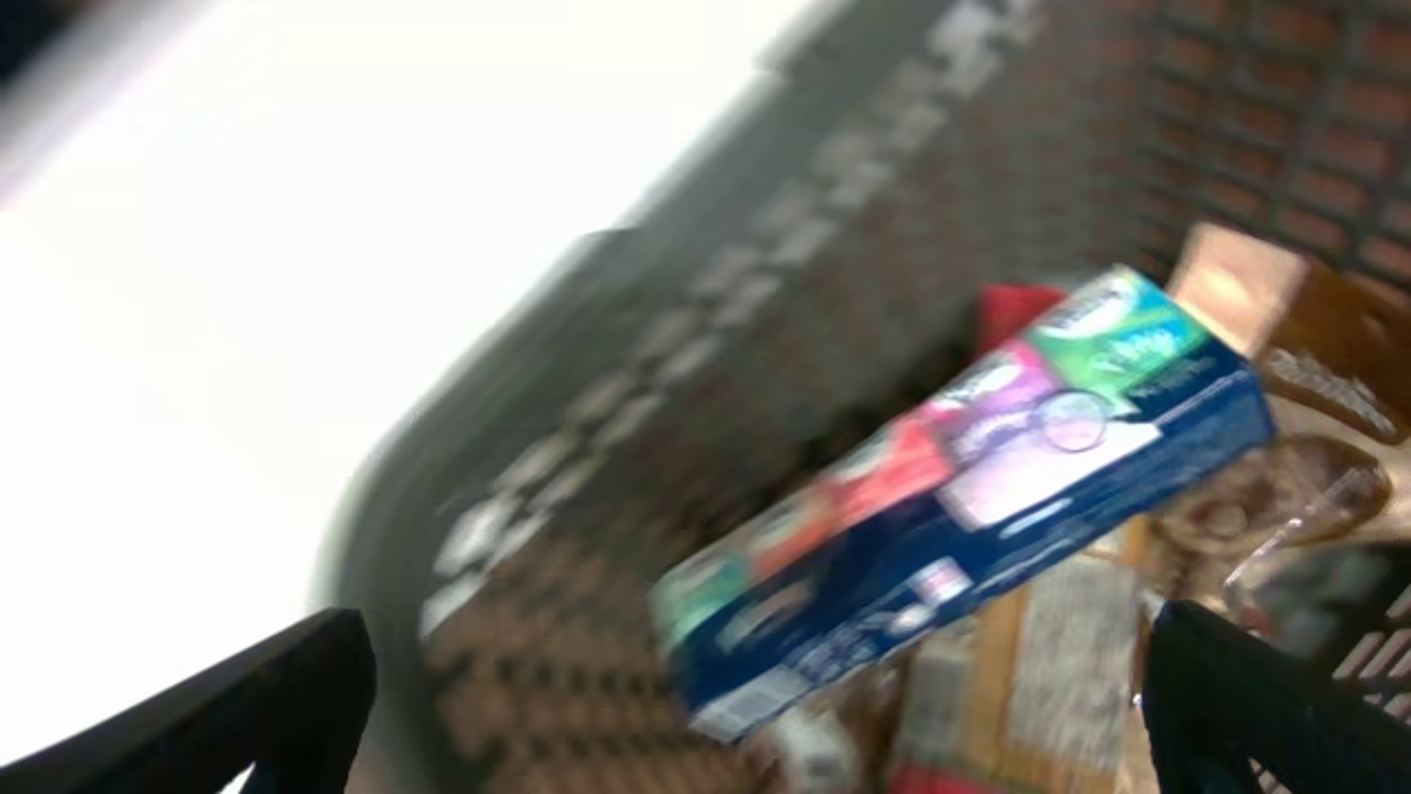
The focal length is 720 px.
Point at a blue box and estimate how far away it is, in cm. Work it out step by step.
Position in the image: (968, 497)
Edge pixels: (668, 660), (1219, 336)
Span in pixels = √((1219 - 668)² + (660 - 336)²) = 639 px
Actual span ≈ 27.6 cm
Distance from the camera = focal length · actual span / span in pixels = 720 · 27.6 / 639 = 31.1 cm
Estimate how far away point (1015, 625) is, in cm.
30.8
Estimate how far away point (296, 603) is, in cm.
48.2
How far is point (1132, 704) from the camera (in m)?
0.287
